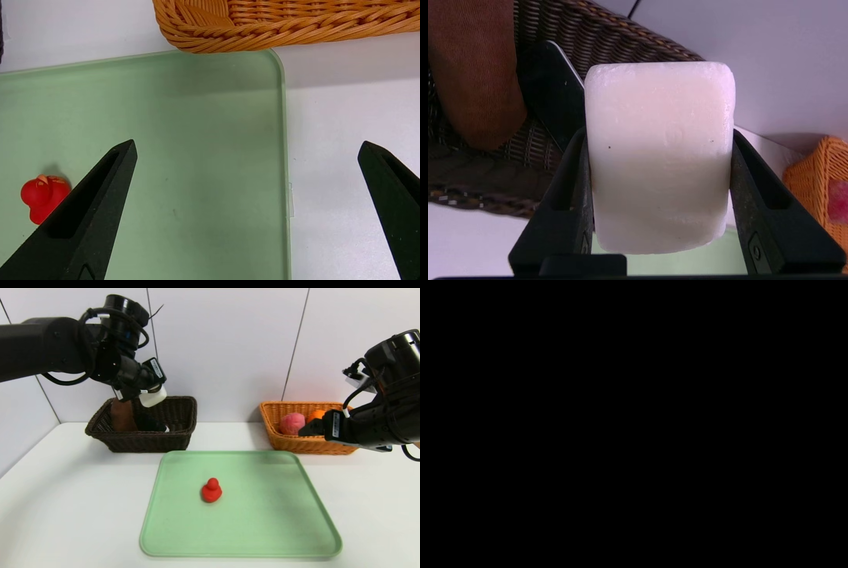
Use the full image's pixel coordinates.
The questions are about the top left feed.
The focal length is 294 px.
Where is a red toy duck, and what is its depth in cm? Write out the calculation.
Position in the image: (41, 196)
Edge pixels: (29, 207), (57, 176)
Apparent size = √((57 - 29)² + (207 - 176)²) = 42 px
True size ≈ 3.9 cm
Depth = focal length · true size / apparent size = 294 · 3.9 / 42 = 27.3 cm
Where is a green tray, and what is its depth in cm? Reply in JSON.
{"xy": [201, 135], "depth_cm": 28.6}
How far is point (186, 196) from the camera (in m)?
0.285
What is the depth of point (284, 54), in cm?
27.4
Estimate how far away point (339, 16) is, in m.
0.173
